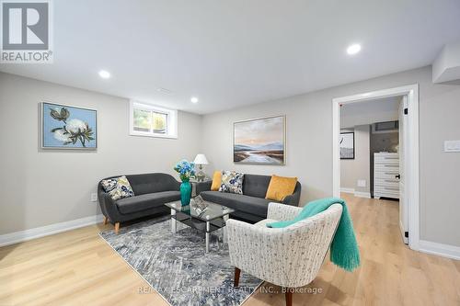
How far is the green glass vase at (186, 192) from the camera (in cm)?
290.8
